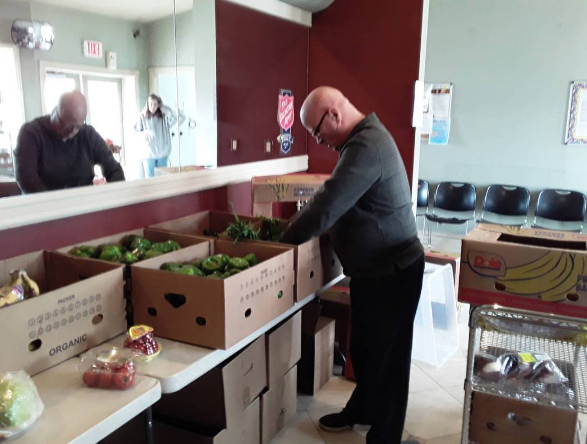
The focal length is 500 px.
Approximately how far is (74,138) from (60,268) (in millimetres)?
614

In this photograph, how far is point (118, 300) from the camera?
5.44ft

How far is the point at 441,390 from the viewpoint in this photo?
2.89m

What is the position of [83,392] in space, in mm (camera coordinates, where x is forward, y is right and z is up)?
(1329, -564, -456)

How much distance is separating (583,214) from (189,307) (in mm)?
4979

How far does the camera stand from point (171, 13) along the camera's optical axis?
2.48 m

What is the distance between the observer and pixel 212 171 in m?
2.83

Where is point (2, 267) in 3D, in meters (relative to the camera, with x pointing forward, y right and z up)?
(1.69, -0.99, -0.15)

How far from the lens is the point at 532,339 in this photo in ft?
7.59

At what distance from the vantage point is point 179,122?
2.69m

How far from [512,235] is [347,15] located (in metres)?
2.15

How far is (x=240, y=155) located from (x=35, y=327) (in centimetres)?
196

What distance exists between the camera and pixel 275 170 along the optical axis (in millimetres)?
3469

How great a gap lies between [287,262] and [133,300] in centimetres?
59

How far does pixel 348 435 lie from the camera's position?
2.47m

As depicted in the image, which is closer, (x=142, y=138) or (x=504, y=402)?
(x=504, y=402)

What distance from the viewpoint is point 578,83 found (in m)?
5.27

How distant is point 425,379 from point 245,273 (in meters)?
1.84

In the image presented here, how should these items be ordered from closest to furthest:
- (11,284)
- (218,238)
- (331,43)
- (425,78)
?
(11,284), (218,238), (331,43), (425,78)

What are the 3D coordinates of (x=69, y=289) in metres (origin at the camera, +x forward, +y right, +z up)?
(1.47, -0.67, -0.20)

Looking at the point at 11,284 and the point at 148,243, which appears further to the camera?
the point at 148,243

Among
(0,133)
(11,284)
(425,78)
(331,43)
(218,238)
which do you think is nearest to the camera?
(11,284)
